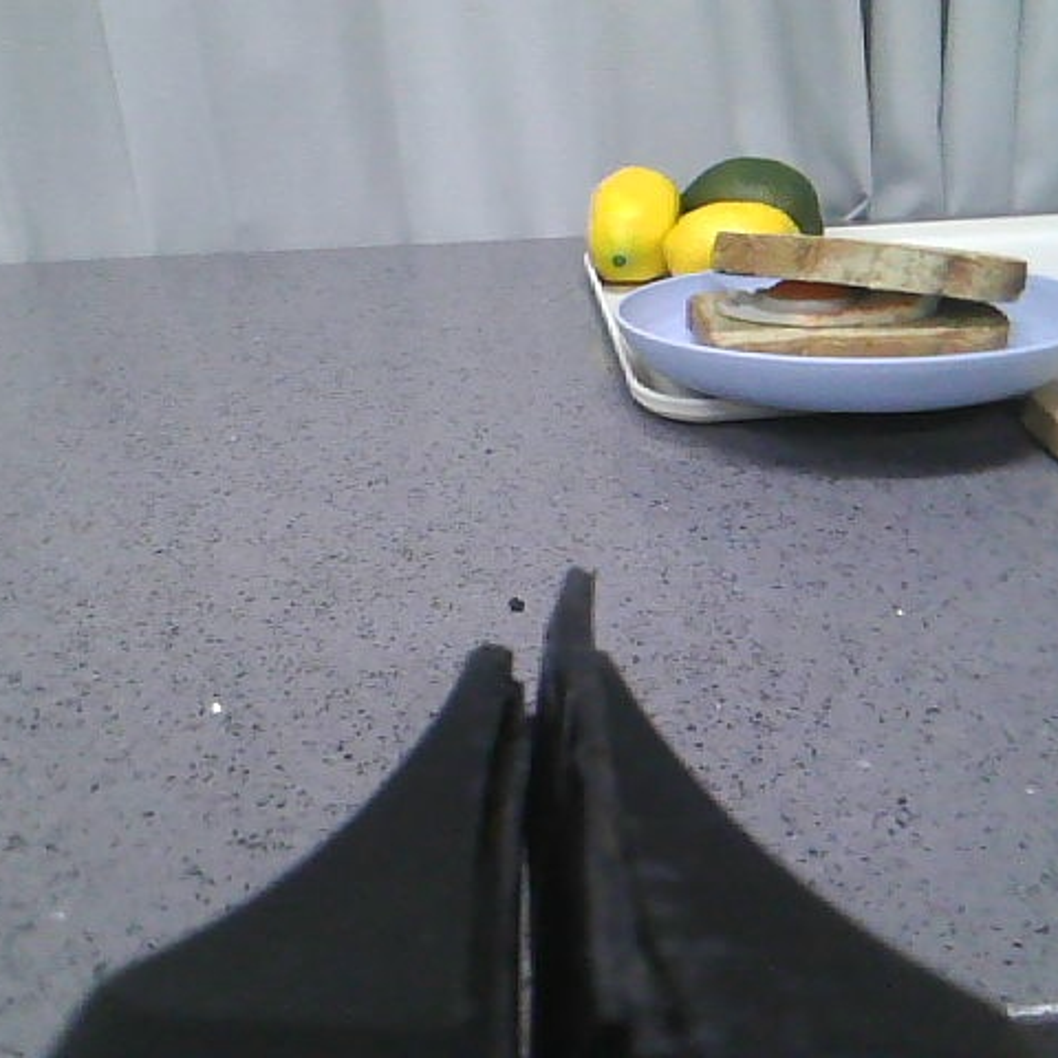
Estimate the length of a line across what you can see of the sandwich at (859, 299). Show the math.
Physical span ~ 13.6 cm
Edge pixels: (734, 288), (1002, 312)
Apparent span = sqrt((1002 - 734)**2 + (312 - 288)**2) = 269 px
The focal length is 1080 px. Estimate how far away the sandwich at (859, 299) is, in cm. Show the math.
Depth = focal length * physical span / apparent span = 1080 * 13.6 / 269 = 54.6 cm
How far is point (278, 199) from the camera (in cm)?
77.3
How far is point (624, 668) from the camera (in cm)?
34.5
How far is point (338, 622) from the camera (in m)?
0.374
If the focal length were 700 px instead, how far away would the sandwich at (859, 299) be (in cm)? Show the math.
Depth = focal length * physical span / apparent span = 700 * 13.6 / 269 = 35.4 cm
